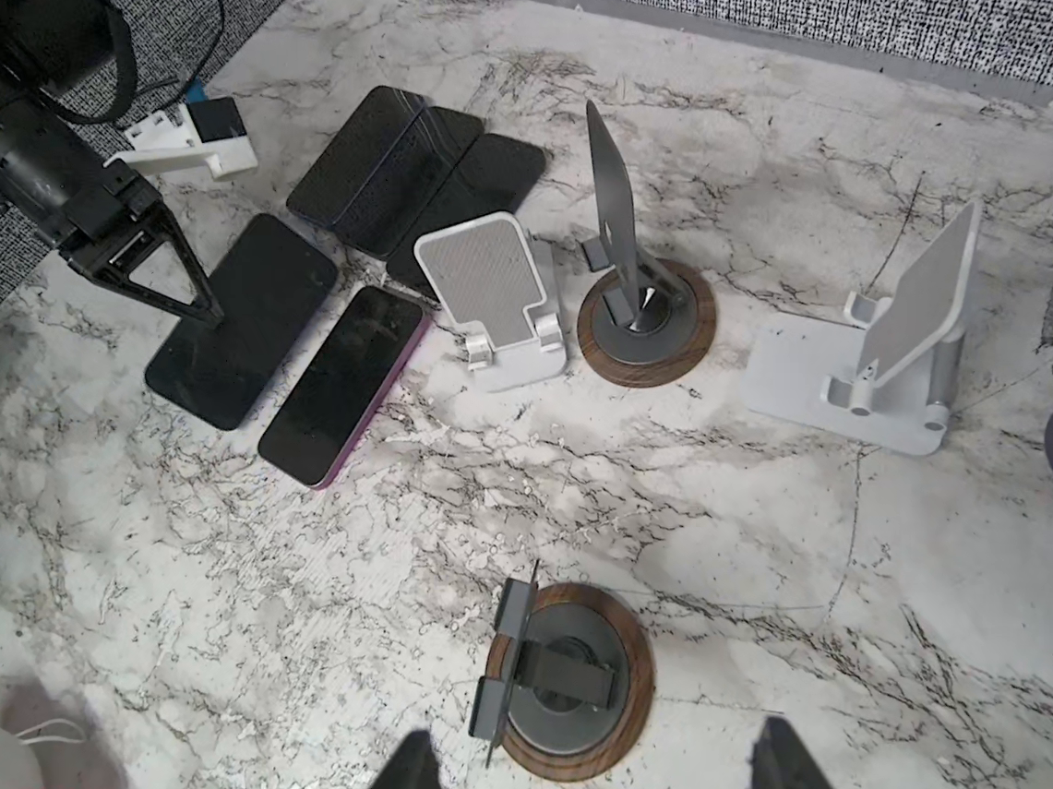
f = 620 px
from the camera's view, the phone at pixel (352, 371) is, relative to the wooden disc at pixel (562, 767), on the left.
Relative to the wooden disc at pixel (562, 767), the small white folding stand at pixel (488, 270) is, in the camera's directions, 4.6 cm left, 25.1 cm up and 6.3 cm forward.
